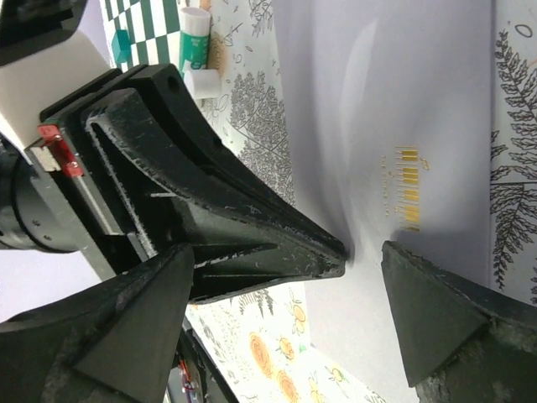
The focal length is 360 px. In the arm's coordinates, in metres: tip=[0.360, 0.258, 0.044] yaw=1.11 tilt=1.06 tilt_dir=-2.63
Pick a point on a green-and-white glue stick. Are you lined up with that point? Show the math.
Green-and-white glue stick: pixel (195, 21)
Where the gripper would land if lowered straight down: (317, 240)
Error right in the picture ≈ -0.145 m
Error up in the picture ≈ 0.100 m
Picture right, in the arm's axes = (cos(yaw), sin(yaw)) = (cos(1.11), sin(1.11)) = (0.445, 0.896)
Picture up, in the arm's axes = (-sin(yaw), cos(yaw)) = (-0.896, 0.445)
Move = error right × picture right + error up × picture up = -0.145 × (0.445, 0.896) + 0.100 × (-0.896, 0.445) = (-0.154, -0.085) m
New position = tip + move = (0.360, 0.258) + (-0.154, -0.085) = (0.206, 0.173) m
Distance to move = √((-0.154)² + (-0.085)²) = 0.176 m
Lined up (within 0.02 m)? 0.176 ≥ 0.02, so no
